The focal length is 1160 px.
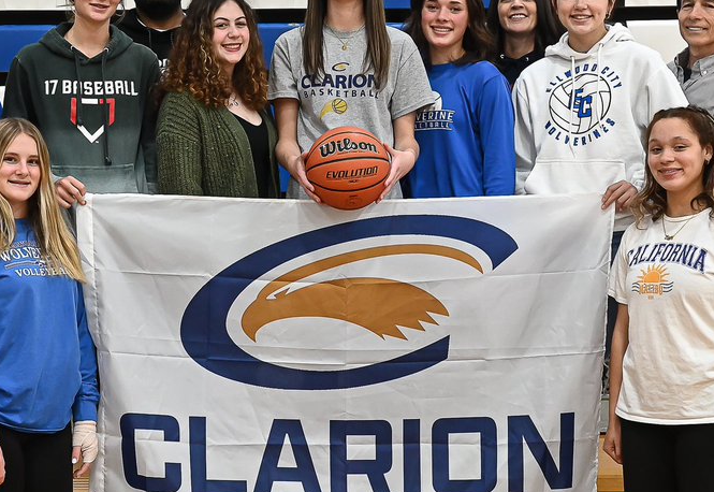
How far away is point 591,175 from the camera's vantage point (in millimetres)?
3236

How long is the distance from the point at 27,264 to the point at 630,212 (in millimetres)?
1607

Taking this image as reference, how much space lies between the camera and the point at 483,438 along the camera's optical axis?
311 centimetres

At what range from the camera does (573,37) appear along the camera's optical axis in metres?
3.29

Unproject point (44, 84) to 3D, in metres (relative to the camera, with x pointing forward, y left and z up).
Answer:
(3.08, 0.85, 0.44)

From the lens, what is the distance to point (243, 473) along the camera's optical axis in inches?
120

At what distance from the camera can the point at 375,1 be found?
10.0 ft

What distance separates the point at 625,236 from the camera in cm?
308

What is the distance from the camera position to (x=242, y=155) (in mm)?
3085

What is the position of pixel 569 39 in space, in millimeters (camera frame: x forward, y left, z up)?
(3315, -604, 589)

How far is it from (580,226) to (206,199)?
3.33ft

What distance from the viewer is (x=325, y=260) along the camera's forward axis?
3.10m

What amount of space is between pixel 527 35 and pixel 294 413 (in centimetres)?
139

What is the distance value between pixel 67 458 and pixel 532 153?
1534mm

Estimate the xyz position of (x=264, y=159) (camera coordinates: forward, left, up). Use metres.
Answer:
(3.15, 0.25, 0.24)

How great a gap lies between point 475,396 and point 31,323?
1.18 m

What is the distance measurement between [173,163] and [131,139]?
194 mm

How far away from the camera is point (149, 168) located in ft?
10.6
